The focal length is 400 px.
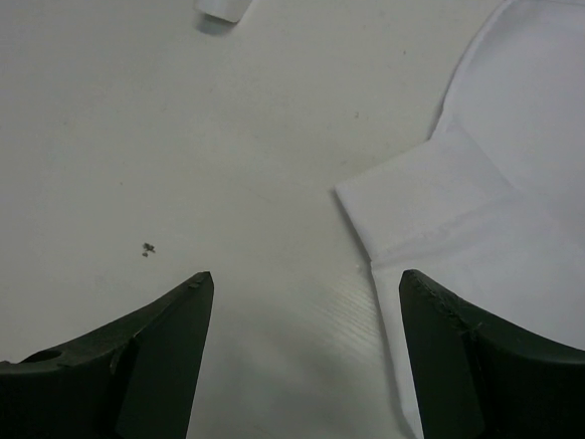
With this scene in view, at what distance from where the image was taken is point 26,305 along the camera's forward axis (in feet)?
0.856

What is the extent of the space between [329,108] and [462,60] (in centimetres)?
10.3

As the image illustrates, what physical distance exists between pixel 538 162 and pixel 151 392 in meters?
0.256

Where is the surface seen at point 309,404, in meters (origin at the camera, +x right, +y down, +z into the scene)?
(0.009, 0.103, 0.220)

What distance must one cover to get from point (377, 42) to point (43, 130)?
0.863 feet

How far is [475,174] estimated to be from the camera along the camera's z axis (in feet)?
0.801

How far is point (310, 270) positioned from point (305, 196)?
0.050 meters

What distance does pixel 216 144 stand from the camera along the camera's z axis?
0.930 ft

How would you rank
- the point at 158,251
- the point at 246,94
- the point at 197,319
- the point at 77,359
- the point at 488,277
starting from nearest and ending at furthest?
the point at 77,359 → the point at 197,319 → the point at 488,277 → the point at 158,251 → the point at 246,94

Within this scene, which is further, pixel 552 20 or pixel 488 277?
pixel 552 20

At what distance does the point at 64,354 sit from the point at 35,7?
394mm

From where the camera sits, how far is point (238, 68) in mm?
303

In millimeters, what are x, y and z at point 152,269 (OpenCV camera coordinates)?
(-90, 33, 258)

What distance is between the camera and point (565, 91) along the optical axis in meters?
0.258

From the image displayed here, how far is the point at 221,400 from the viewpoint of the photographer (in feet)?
0.742

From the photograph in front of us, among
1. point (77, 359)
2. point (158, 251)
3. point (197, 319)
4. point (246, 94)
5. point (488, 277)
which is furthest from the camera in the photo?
point (246, 94)

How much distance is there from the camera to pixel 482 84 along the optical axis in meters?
0.270

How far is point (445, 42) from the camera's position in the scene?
28.9 centimetres

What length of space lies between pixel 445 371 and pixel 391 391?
134 mm

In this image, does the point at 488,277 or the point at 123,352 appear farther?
the point at 488,277

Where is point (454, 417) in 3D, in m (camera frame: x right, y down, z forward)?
(0.038, 0.046, 0.090)

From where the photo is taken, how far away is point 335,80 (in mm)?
289

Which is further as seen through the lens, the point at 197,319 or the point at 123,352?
the point at 197,319
